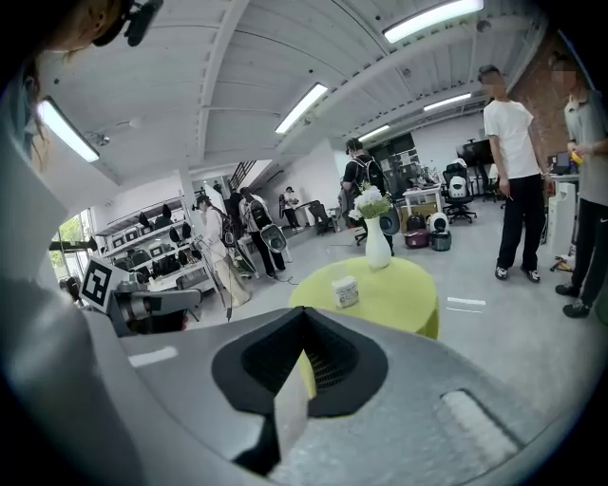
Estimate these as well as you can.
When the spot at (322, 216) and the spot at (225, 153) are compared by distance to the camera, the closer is the spot at (225, 153).
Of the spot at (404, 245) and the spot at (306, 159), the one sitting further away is the spot at (306, 159).
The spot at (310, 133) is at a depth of 2.2 meters.
